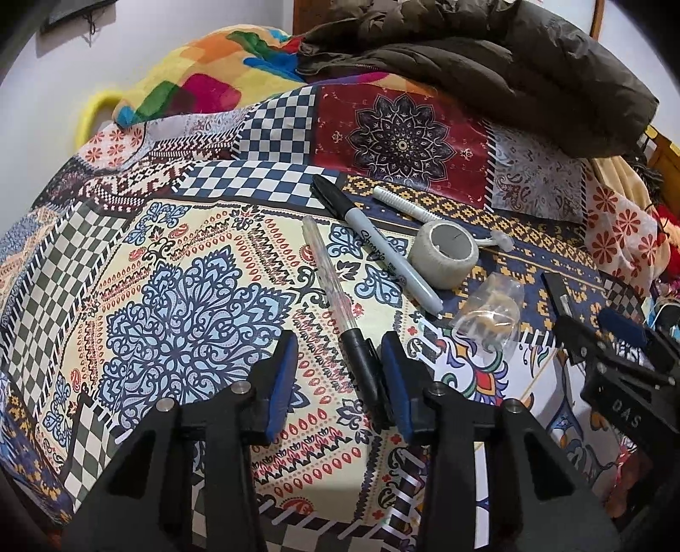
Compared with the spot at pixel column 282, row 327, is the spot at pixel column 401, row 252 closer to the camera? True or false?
false

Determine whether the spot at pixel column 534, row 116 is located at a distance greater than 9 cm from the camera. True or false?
true

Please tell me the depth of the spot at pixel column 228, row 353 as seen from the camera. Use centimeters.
11.9

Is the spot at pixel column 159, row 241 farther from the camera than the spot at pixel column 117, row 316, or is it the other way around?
spot at pixel column 159, row 241

